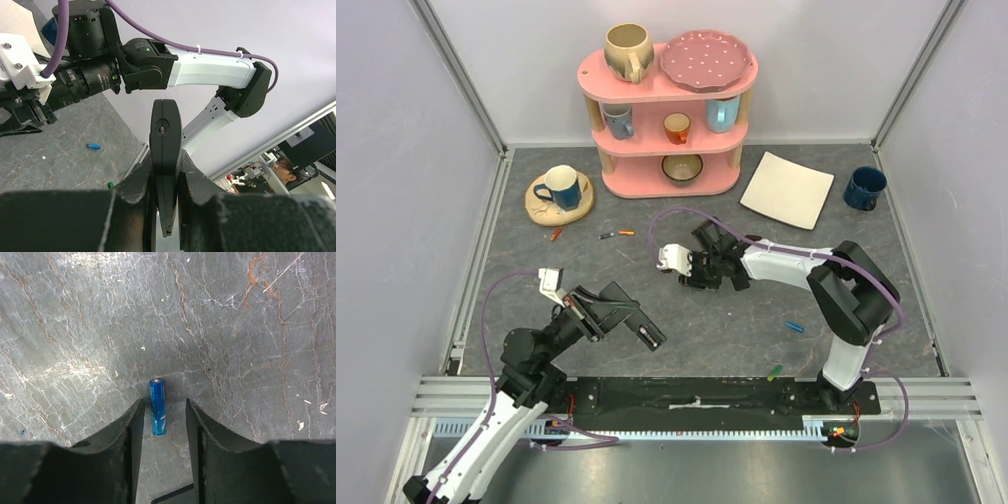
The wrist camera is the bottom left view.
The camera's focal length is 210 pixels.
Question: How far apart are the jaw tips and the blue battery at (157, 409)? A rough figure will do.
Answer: 6 mm

